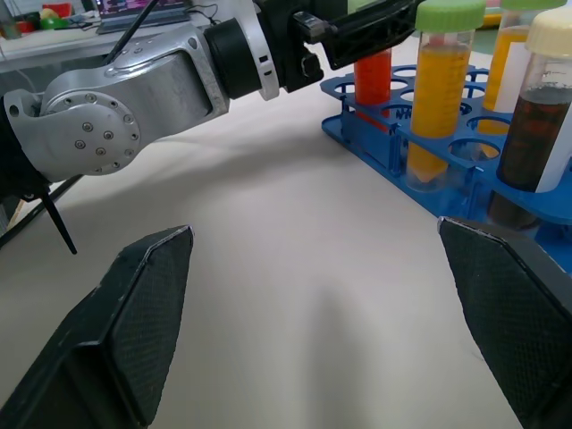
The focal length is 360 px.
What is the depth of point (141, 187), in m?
0.295
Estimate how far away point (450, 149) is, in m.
0.218
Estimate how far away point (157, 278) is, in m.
0.075
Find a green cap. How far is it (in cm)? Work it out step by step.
Pixel: (438, 15)
Edges: (416, 16), (483, 16)
Span in pixels = 483 - 416 = 67 px
Physical span: about 3.5 cm
Distance from the camera = focal length * physical span / span in pixels = 360 * 3.5 / 67 = 18.8 cm
